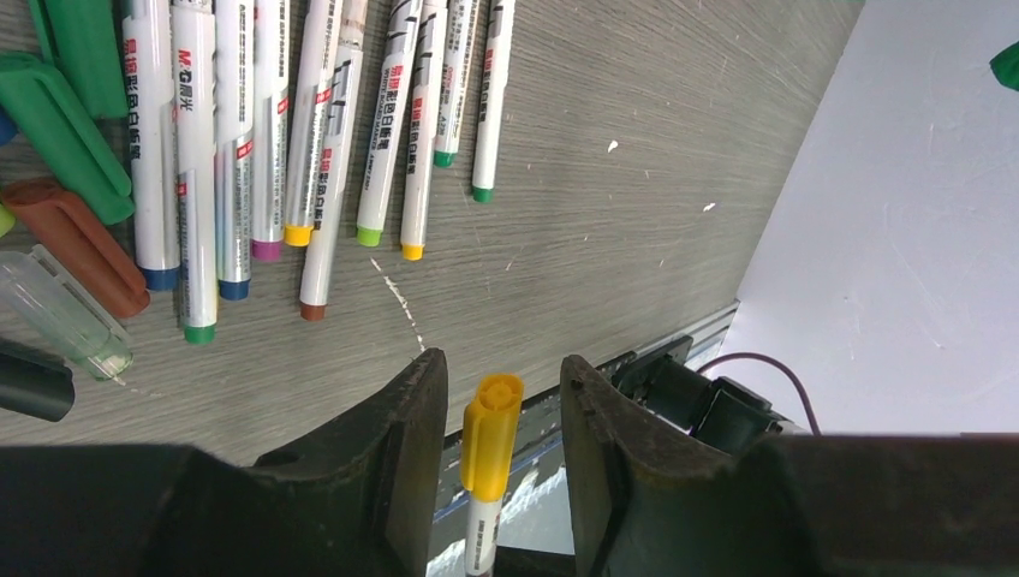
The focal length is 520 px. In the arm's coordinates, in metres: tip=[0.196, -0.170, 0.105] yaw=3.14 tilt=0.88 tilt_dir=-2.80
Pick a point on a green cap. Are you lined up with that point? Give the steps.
Green cap: at (369, 237)
Where the gripper would land, going straight down: (336, 256)
Error right in the image ≈ 0.016 m
Error up in the image ≈ 0.001 m
Image right, in the arm's axes = (cos(yaw), sin(yaw)) = (cos(3.14), sin(3.14)) = (-1.000, 0.002)
Image up, in the arm's axes = (-sin(yaw), cos(yaw)) = (-0.002, -1.000)
Move = error right × image right + error up × image up = 0.016 × (-1.000, 0.002) + 0.001 × (-0.002, -1.000) = (-0.016, -0.001) m
New position = tip + move = (0.196, -0.170) + (-0.016, -0.001) = (0.180, -0.171) m
Distance to move = √((-0.016)² + (-0.001)²) = 0.016 m
Lined up (within 0.02 m)? 0.016 < 0.02, so yes
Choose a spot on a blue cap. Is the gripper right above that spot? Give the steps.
Blue cap: at (231, 289)
Where the gripper would land, going straight down: (336, 256)
Error right in the image ≈ -0.038 m
Error up in the image ≈ 0.004 m
Image right, in the arm's axes = (cos(yaw), sin(yaw)) = (cos(3.14), sin(3.14)) = (-1.000, 0.002)
Image up, in the arm's axes = (-sin(yaw), cos(yaw)) = (-0.002, -1.000)
Move = error right × image right + error up × image up = -0.038 × (-1.000, 0.002) + 0.004 × (-0.002, -1.000) = (0.038, -0.004) m
New position = tip + move = (0.196, -0.170) + (0.038, -0.004) = (0.234, -0.174) m
Distance to move = √(0.038² + (-0.004)²) = 0.038 m
Lined up (within 0.02 m)? 0.038 ≥ 0.02, so no
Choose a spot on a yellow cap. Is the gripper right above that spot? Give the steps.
Yellow cap: at (493, 409)
Where the gripper would land, going straight down: (336, 256)
Error right in the image ≈ -0.019 m (as if seen from straight overhead; perspective puts the point's pixel right of the landing spot)
Error up in the image ≈ 0.002 m
Image right, in the arm's axes = (cos(yaw), sin(yaw)) = (cos(3.14), sin(3.14)) = (-1.000, 0.002)
Image up, in the arm's axes = (-sin(yaw), cos(yaw)) = (-0.002, -1.000)
Move = error right × image right + error up × image up = -0.019 × (-1.000, 0.002) + 0.002 × (-0.002, -1.000) = (0.019, -0.002) m
New position = tip + move = (0.196, -0.170) + (0.019, -0.002) = (0.215, -0.172) m
Distance to move = √(0.019² + (-0.002)²) = 0.019 m
Lined up (within 0.02 m)? 0.019 < 0.02, so yes
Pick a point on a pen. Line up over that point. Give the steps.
Pen: at (383, 149)
Where the gripper would land, going straight down: (336, 256)
Error right in the image ≈ 0.027 m
Error up in the image ≈ 0.034 m
Image right, in the arm's axes = (cos(yaw), sin(yaw)) = (cos(3.14), sin(3.14)) = (-1.000, 0.002)
Image up, in the arm's axes = (-sin(yaw), cos(yaw)) = (-0.002, -1.000)
Move = error right × image right + error up × image up = 0.027 × (-1.000, 0.002) + 0.034 × (-0.002, -1.000) = (-0.027, -0.034) m
New position = tip + move = (0.196, -0.170) + (-0.027, -0.034) = (0.169, -0.204) m
Distance to move = √((-0.027)² + (-0.034)²) = 0.043 m
Lined up already (within 0.02 m)? 0.043 ≥ 0.02, so no
